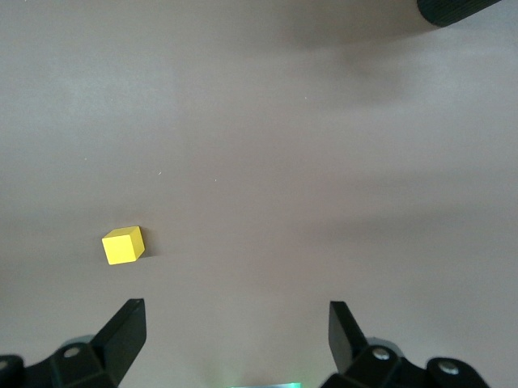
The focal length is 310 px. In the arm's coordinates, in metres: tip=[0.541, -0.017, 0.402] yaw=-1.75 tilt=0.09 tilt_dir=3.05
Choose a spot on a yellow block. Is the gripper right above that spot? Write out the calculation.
Yellow block: pixel (123, 242)
Going straight down, the gripper lands at: (250, 183)
Gap right in the image ≈ -0.216 m
Gap up in the image ≈ -0.090 m
Image right, in the arm's axes = (cos(yaw), sin(yaw)) = (cos(-1.75), sin(-1.75)) = (-0.178, -0.984)
Image up, in the arm's axes = (-sin(yaw), cos(yaw)) = (0.984, -0.178)
Move = gap right * image right + gap up * image up = -0.216 * (-0.178, -0.984) + (-0.090) * (0.984, -0.178) = (-0.050, 0.229) m
New position = tip + move = (0.541, -0.017) + (-0.050, 0.229) = (0.491, 0.212) m
Length of the move = sqrt((-0.050)^2 + 0.229^2) = 0.234 m
Lined up (within 0.02 m)? 0.234 >= 0.02, so no
